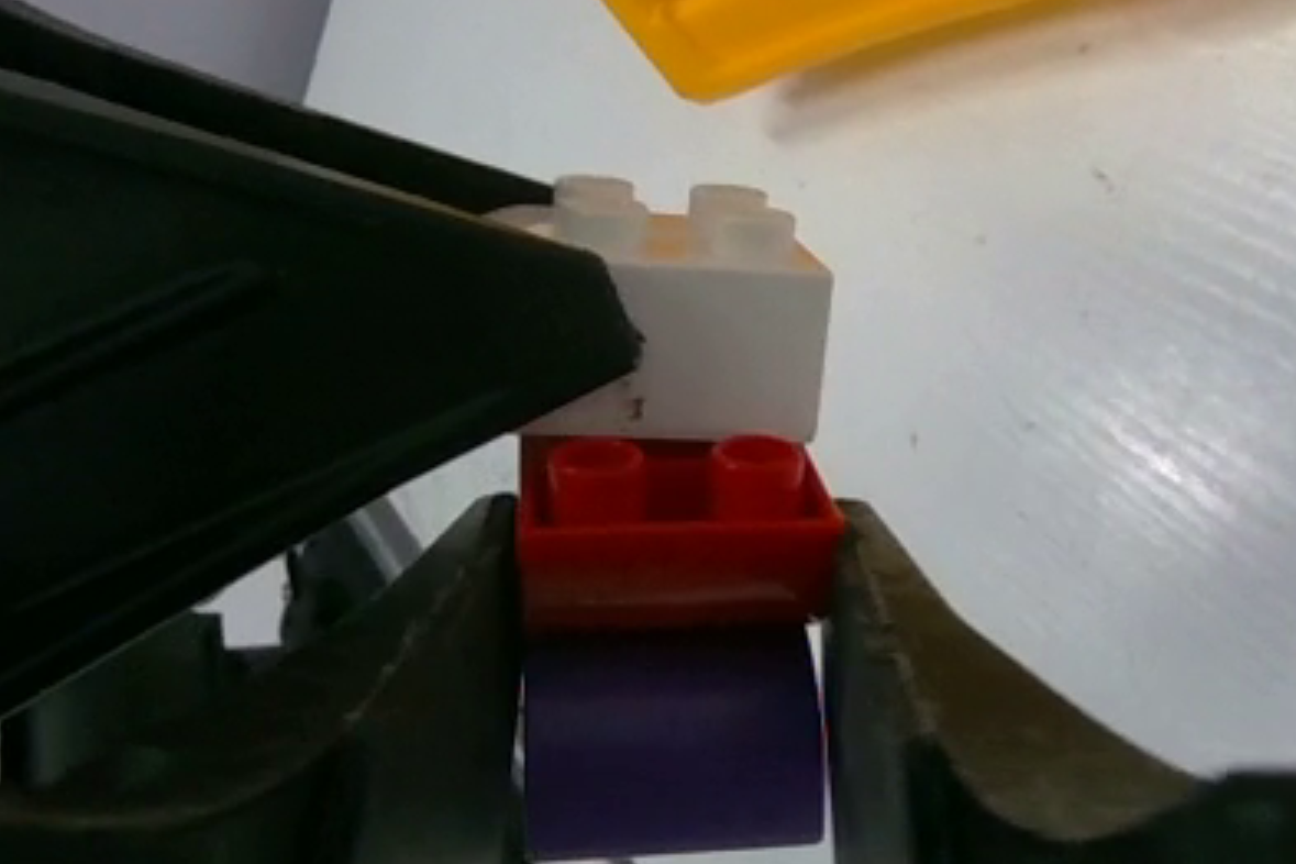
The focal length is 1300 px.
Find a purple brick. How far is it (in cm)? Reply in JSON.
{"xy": [674, 750], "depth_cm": 12.7}
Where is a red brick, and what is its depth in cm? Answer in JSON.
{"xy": [677, 529], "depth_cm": 12.7}
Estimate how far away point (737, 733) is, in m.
0.128
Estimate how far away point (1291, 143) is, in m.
0.249
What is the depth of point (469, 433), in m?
0.127
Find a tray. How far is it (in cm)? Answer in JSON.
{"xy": [766, 14], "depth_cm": 31.1}
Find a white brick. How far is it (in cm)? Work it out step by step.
Location: (707, 318)
Endpoints: (660, 435), (669, 214)
Apparent span = √((669 − 660)² + (435 − 214)²) = 221 px
True span ≈ 2.5 cm
Depth = focal length × true span ÷ apparent span = 1300 × 2.5 ÷ 221 = 14.7 cm
